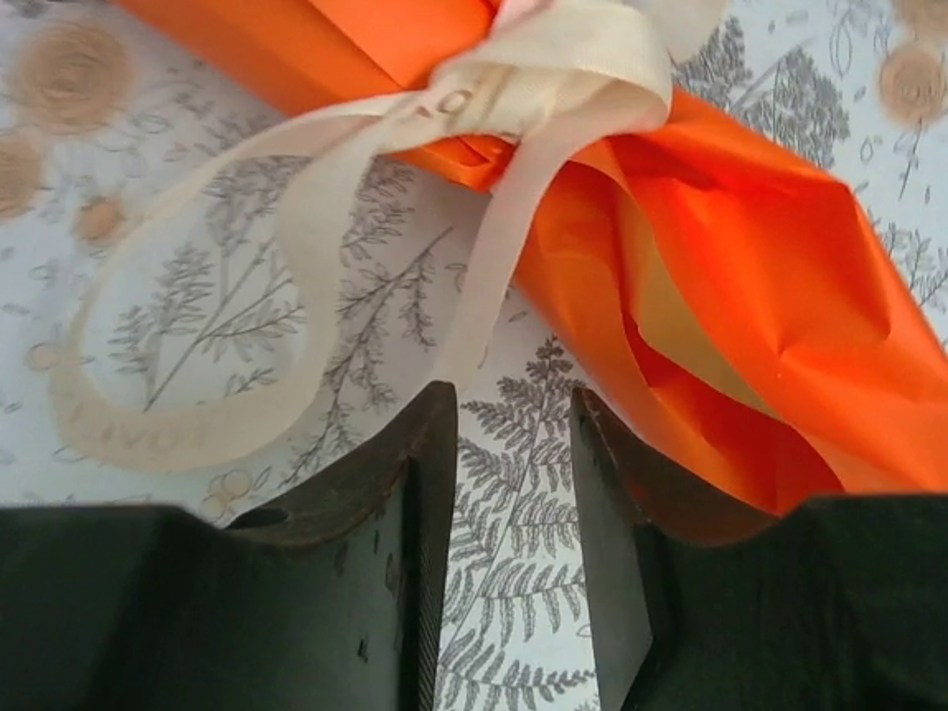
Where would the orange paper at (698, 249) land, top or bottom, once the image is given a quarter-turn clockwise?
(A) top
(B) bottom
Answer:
B
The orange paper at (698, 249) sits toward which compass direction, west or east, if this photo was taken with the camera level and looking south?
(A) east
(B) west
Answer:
B
